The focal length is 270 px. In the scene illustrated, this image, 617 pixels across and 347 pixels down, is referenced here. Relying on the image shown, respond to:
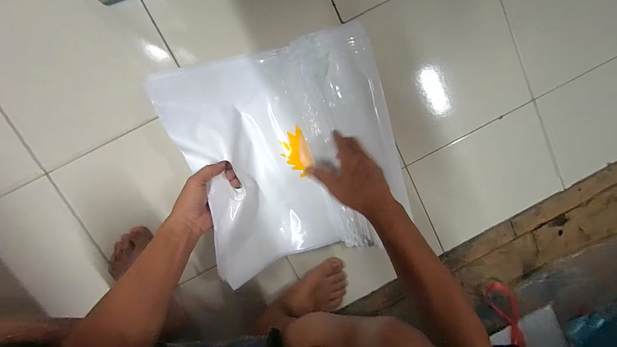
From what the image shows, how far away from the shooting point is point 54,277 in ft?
1.639

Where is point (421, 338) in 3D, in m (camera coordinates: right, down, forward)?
(0.100, 0.146, 0.239)

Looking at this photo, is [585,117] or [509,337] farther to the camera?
[585,117]

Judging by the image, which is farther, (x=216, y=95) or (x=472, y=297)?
(x=472, y=297)

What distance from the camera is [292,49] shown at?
451mm

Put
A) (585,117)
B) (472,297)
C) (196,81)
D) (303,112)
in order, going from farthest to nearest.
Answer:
(585,117) → (472,297) → (303,112) → (196,81)

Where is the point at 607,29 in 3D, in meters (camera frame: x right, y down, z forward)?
(0.643, -0.311, 0.579)

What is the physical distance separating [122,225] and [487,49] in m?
0.807

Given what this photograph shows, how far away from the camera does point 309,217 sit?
525 millimetres

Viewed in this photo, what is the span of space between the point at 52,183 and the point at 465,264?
0.816 meters

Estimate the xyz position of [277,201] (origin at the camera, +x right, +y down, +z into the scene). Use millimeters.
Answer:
(-59, 54, 517)

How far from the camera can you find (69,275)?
1.649 feet

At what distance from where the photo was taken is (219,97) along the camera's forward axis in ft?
1.468

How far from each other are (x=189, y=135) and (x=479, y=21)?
0.602 m

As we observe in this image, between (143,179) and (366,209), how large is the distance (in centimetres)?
42.3

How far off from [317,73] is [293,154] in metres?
0.146

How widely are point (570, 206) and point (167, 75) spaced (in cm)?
81.6

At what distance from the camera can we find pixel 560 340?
592 millimetres

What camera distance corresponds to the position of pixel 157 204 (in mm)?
523

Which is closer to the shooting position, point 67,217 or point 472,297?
point 67,217

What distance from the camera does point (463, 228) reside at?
589mm

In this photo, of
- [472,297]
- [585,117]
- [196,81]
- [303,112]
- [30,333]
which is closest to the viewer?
[30,333]

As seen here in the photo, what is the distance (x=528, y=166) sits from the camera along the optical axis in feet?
1.876
